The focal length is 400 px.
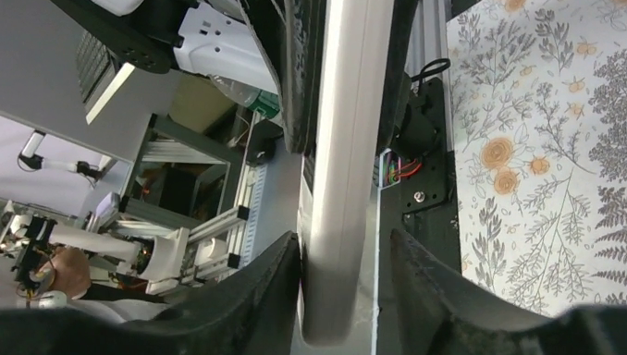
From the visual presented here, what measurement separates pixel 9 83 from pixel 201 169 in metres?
1.218

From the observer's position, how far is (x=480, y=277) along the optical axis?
1.330 ft

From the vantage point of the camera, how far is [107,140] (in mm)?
2181

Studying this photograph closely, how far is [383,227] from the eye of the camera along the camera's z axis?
54.3cm

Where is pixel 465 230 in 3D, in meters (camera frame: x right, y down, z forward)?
(0.174, 0.061, 0.441)

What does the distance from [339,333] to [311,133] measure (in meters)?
0.062

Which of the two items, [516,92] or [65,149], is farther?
[65,149]

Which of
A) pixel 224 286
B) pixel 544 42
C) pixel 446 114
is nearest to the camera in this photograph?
pixel 224 286

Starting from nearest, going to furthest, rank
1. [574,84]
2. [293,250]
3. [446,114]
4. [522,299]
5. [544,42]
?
[293,250]
[522,299]
[574,84]
[544,42]
[446,114]

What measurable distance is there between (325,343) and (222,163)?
2544 mm

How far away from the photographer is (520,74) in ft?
1.517

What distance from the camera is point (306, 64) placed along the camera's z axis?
115 millimetres

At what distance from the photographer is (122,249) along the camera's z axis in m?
1.025

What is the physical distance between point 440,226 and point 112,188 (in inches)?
98.02

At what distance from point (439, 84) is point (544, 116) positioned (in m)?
0.171

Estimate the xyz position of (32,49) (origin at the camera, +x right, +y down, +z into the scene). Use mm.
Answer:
(-1311, -601, 1995)

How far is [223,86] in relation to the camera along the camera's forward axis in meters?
0.752

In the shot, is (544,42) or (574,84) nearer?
(574,84)

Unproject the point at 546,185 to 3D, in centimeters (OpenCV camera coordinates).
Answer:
(23.7, 0.8, 38.7)

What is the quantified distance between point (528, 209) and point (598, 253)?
7.9cm

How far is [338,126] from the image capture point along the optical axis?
0.357ft

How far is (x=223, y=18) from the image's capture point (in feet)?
1.411

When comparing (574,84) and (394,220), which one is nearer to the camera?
(574,84)
